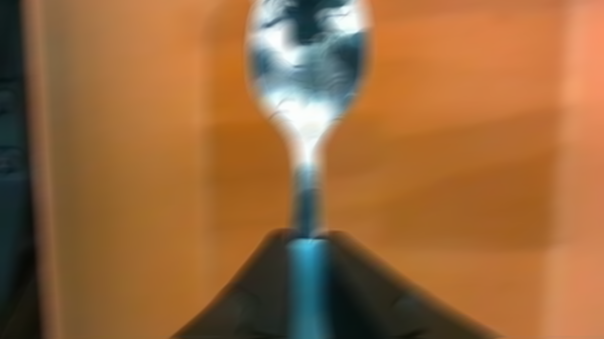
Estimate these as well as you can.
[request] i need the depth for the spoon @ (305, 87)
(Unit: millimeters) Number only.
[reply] 106
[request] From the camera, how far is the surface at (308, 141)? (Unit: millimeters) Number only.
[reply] 106
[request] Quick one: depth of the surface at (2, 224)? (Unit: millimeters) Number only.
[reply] 141
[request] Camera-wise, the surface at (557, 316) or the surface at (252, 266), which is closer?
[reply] surface at (252, 266)
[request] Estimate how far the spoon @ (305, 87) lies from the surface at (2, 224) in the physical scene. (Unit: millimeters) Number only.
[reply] 116
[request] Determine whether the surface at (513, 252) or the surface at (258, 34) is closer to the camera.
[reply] surface at (258, 34)
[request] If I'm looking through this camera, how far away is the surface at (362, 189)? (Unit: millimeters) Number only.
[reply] 145
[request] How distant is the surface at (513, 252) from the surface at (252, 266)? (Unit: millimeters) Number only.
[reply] 91
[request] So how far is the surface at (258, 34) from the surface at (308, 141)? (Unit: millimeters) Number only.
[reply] 28
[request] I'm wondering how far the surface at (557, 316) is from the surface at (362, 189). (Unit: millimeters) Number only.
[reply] 69
